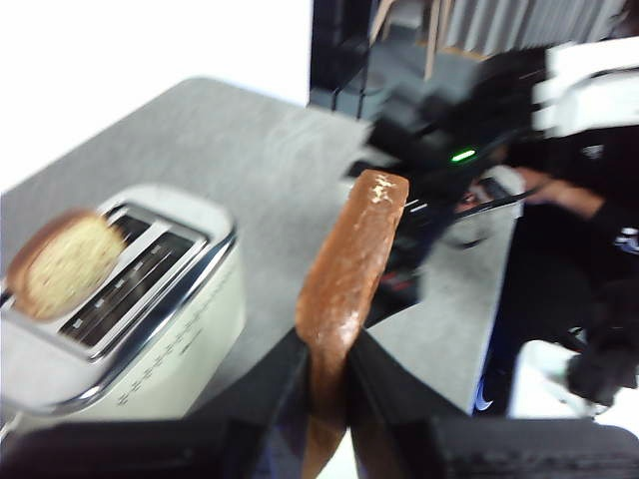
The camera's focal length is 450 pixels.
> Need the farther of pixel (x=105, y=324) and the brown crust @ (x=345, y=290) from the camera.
Seen from the camera, of pixel (x=105, y=324) and the brown crust @ (x=345, y=290) the further one is pixel (x=105, y=324).
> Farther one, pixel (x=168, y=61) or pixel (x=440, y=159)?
For pixel (x=168, y=61) versus pixel (x=440, y=159), the deeper object is pixel (x=168, y=61).
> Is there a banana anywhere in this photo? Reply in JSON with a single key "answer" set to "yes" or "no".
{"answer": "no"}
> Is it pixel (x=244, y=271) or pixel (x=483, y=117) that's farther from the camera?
From the camera's viewpoint, the farther of pixel (x=244, y=271) and pixel (x=483, y=117) is pixel (x=244, y=271).
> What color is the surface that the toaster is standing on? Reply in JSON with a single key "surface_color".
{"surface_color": "gray"}
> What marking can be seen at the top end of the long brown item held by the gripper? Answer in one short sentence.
It has a small, irregular pale yellowish patch.
